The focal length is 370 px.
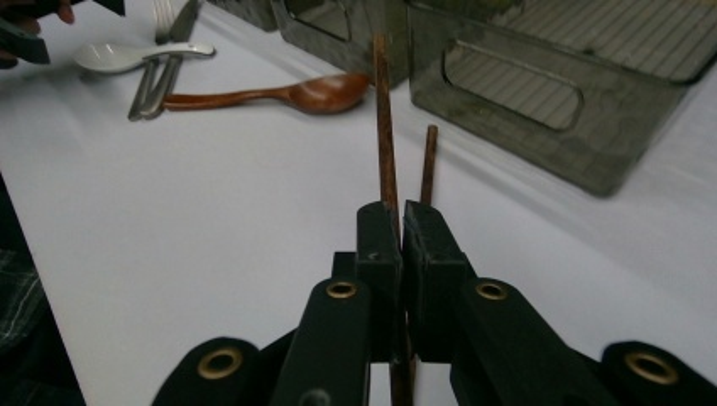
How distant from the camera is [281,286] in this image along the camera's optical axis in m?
0.198

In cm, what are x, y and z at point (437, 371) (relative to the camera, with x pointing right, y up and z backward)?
(3.5, -7.4, -16.1)

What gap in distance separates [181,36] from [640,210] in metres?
0.433

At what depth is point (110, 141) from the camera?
0.994 feet

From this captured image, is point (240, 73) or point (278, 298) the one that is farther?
point (240, 73)

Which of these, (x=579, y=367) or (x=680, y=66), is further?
(x=680, y=66)

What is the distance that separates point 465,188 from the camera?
0.221 m

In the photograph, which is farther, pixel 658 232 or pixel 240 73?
pixel 240 73

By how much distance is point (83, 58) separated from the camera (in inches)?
14.08

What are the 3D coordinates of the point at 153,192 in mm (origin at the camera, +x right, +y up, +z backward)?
(-145, 8, -258)

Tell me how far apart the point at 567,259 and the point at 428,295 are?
0.467 ft

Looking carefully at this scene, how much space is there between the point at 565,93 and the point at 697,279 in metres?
0.143

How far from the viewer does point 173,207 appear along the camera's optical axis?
246mm

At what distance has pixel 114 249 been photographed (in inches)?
9.12

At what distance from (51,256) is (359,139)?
216 mm

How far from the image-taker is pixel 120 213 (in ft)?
0.821

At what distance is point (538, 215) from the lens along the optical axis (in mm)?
201
